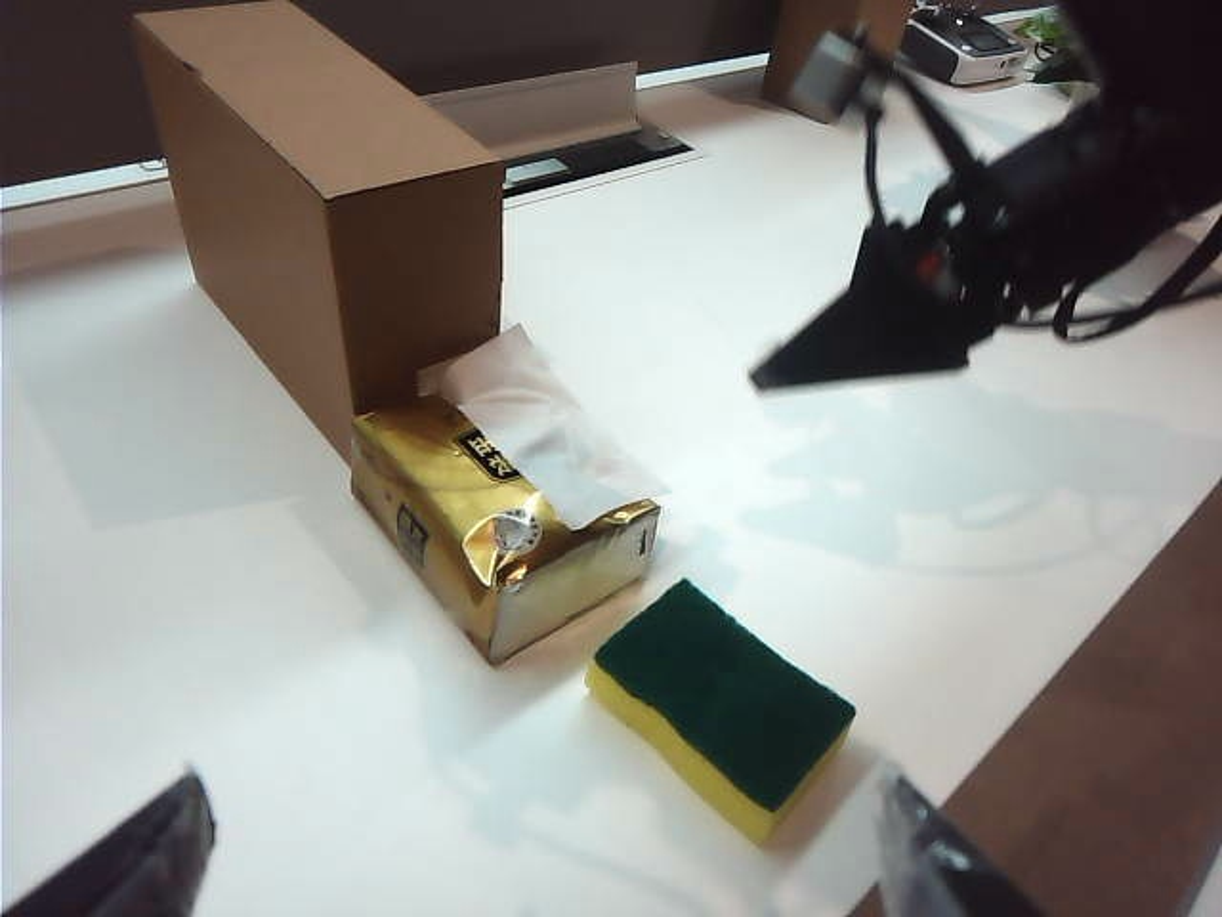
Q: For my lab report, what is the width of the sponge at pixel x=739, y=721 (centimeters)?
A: 7
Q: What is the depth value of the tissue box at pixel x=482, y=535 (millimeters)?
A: 393
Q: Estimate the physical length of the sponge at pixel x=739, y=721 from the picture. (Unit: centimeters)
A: 10
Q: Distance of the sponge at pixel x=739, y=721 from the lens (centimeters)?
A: 38
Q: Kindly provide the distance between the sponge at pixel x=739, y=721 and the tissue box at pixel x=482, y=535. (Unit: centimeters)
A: 14
